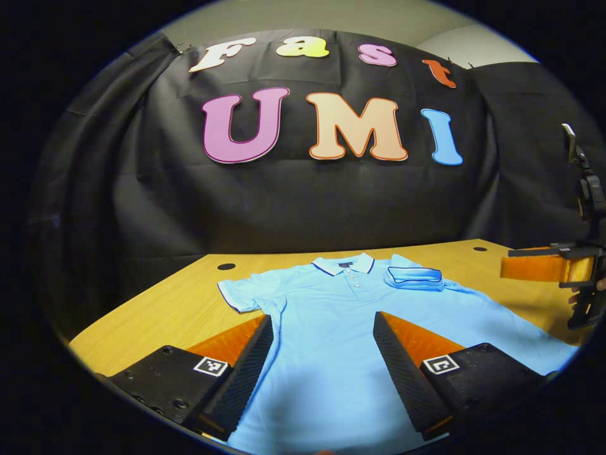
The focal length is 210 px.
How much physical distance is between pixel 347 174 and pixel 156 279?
86.3 centimetres

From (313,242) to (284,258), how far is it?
11.2 centimetres

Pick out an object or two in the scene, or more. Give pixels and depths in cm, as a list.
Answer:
- light blue polo shirt (324, 328): 22.8 cm

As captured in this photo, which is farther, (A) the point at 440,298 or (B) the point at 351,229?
(B) the point at 351,229

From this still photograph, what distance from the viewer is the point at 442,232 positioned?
62.3 centimetres

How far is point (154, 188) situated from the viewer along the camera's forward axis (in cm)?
60.2

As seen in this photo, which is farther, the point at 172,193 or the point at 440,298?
the point at 172,193

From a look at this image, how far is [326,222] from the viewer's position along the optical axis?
2.070ft

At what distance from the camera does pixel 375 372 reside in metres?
0.137

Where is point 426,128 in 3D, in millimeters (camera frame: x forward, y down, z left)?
(564, -427, -446)

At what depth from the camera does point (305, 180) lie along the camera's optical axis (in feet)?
2.005

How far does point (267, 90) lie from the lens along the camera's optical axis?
55.3cm

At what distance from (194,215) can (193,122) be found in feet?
1.292

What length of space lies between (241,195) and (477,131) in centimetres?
103.5

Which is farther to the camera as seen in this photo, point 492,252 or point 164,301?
point 492,252

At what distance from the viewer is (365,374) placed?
0.138 meters

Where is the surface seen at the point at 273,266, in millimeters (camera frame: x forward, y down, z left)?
(514, 116, 78)

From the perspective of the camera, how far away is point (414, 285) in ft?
0.986
